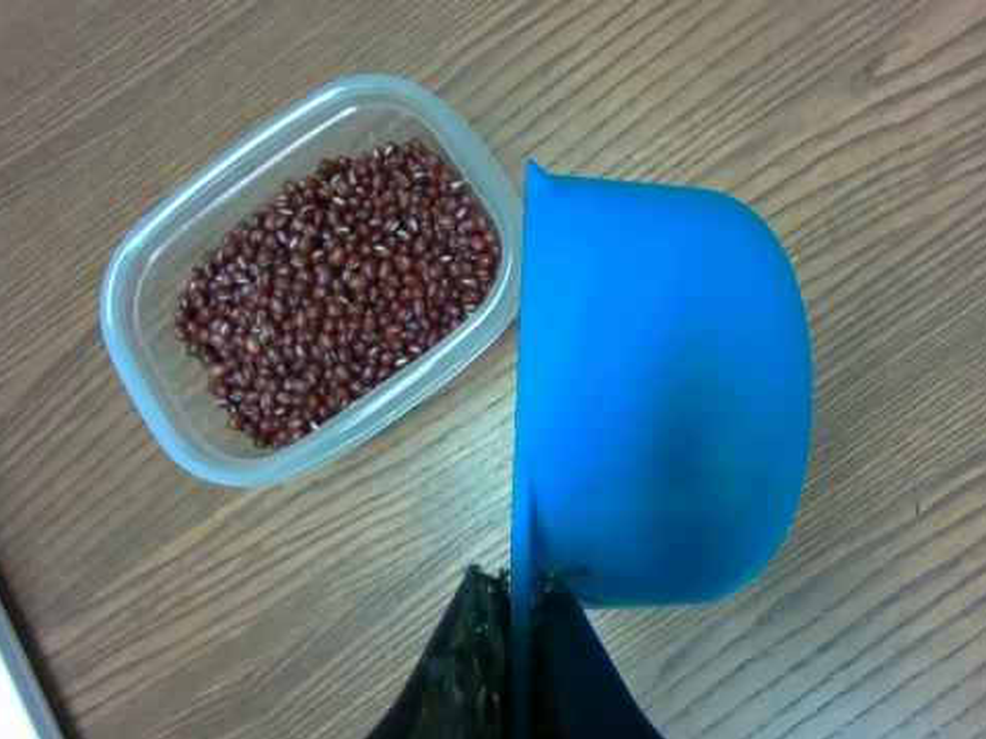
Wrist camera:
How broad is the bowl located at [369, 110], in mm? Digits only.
161
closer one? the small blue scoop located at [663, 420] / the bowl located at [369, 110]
small blue scoop
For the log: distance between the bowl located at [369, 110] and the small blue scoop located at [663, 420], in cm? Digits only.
20.9
